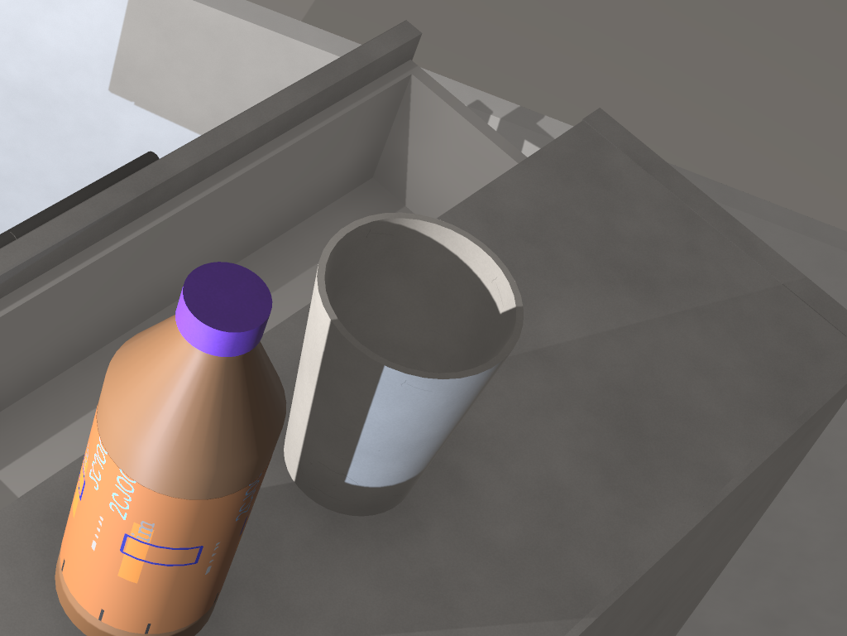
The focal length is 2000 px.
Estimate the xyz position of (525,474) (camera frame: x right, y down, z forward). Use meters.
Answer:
(0.045, 0.068, 0.877)

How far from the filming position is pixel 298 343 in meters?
0.888

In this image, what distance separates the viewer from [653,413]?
0.920m

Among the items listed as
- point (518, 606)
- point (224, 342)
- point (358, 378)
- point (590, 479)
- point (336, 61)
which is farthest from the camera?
point (336, 61)

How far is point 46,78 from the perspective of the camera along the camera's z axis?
4.766 ft

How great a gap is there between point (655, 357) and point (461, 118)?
0.649 feet

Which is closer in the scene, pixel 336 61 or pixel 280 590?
pixel 280 590

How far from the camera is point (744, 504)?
98.2cm

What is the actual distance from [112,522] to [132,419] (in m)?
0.054

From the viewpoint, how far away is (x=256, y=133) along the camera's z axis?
0.995 meters

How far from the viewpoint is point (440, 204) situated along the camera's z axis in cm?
111.1

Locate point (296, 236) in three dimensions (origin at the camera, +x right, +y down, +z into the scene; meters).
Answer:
(-0.069, -0.045, 1.093)

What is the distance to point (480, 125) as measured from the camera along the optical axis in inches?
41.97

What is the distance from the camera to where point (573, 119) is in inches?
121.23

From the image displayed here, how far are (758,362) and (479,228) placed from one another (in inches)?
5.84

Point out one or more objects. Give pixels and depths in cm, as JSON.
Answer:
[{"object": "cup", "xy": [410, 321], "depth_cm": 83.3}]

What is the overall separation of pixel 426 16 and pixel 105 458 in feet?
8.202

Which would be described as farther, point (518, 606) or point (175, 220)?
point (175, 220)
